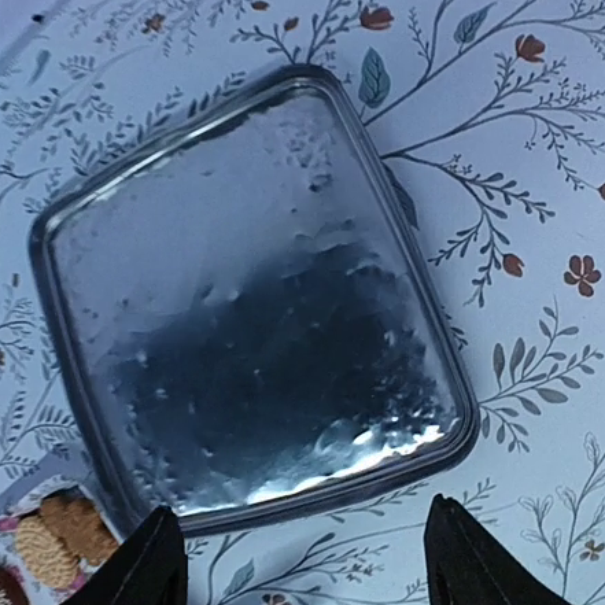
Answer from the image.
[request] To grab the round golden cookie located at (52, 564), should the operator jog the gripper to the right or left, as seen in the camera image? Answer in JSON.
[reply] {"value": "left"}
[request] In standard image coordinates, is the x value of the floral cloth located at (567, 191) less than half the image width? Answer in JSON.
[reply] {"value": "no"}
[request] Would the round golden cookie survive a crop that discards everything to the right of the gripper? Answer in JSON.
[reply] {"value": "yes"}
